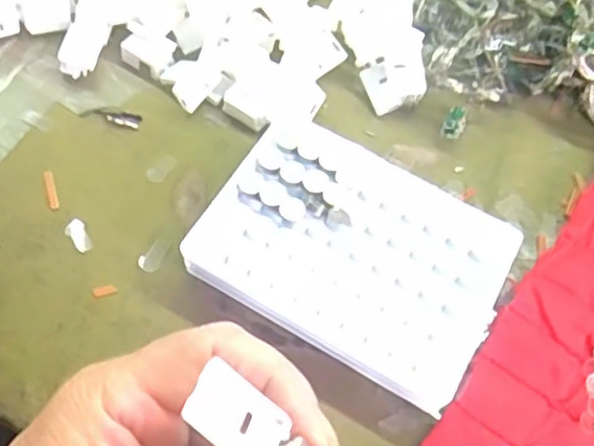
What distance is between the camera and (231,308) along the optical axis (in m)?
0.31

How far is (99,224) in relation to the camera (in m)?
0.32

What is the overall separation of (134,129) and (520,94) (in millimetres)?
224

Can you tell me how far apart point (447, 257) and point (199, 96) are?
0.512ft

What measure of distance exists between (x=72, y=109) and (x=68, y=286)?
0.10m

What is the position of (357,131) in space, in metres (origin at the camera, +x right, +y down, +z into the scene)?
(0.033, -0.051, 0.372)

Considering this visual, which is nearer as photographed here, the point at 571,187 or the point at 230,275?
the point at 230,275

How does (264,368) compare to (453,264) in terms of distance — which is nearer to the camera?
(264,368)

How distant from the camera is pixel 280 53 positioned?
1.220 ft

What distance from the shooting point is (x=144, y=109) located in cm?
35.8

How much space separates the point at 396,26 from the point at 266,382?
0.895ft

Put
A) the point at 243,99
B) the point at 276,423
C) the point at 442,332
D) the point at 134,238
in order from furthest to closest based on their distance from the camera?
1. the point at 243,99
2. the point at 134,238
3. the point at 442,332
4. the point at 276,423

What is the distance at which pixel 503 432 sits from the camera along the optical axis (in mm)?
291

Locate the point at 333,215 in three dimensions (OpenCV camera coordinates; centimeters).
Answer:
(1.6, -0.4, 30.6)

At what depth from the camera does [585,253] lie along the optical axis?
339 mm

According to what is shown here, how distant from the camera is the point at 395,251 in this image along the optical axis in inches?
12.15

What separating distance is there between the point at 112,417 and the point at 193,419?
30 mm

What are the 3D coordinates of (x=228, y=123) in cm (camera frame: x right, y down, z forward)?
(-3.7, -5.4, 36.2)

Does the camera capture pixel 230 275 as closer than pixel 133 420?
No

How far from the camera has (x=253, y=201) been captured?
0.31m

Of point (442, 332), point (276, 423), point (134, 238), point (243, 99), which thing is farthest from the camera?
point (243, 99)

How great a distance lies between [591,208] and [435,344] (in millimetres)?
129

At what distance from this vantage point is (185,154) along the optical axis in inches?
13.73
